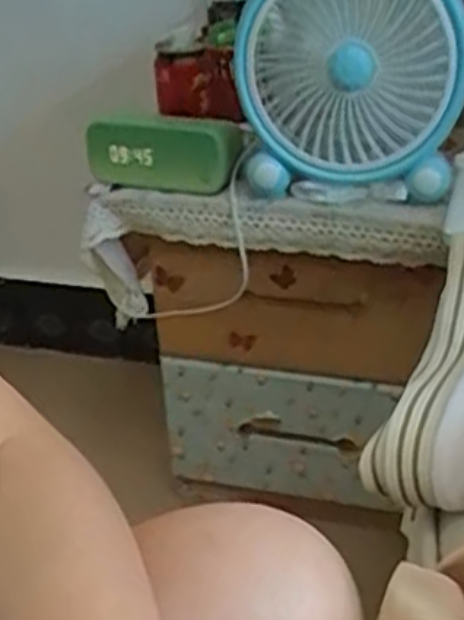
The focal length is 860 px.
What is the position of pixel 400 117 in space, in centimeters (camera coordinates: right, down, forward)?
(15.0, -17.1, 76.9)

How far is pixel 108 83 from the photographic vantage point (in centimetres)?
124.2

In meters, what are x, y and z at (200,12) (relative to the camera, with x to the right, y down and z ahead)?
(-0.037, -0.366, 1.094)

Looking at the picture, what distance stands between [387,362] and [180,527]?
1.904 feet

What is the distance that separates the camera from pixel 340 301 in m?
0.889

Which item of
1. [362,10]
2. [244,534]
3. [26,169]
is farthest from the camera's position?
[26,169]

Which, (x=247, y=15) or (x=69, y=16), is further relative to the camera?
(x=69, y=16)

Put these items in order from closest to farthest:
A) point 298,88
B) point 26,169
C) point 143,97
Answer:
point 298,88, point 143,97, point 26,169

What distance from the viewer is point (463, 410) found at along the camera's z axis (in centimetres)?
42.9

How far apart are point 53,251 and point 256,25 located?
0.695 metres

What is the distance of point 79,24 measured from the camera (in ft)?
4.147

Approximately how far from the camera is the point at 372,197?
79.8 cm

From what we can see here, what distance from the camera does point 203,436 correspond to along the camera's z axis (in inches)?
39.92

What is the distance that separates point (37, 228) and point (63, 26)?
11.79 inches

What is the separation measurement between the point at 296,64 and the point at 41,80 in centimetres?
62.1

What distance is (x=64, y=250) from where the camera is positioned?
1.355 meters

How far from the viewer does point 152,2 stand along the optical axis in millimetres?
1164

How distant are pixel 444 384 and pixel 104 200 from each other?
50.8cm

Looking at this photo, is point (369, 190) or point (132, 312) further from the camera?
point (132, 312)

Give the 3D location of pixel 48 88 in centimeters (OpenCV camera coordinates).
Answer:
(-26.9, -32.5, 131.1)

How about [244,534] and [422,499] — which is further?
[422,499]

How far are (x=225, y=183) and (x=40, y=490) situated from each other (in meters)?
0.549

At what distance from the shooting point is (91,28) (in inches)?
49.31
